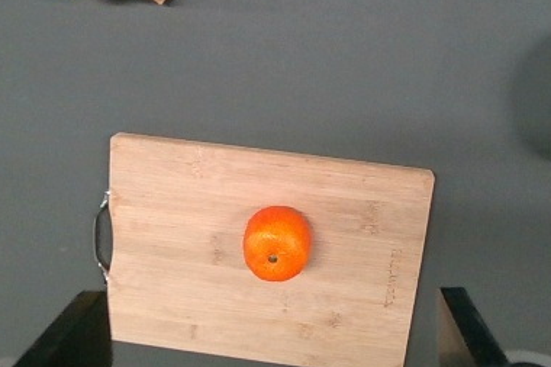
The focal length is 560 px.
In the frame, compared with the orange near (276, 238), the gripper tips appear lower.
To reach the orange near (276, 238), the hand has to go left.
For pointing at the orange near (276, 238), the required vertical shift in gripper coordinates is down.
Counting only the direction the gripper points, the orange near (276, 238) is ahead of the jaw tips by 35.6 cm.
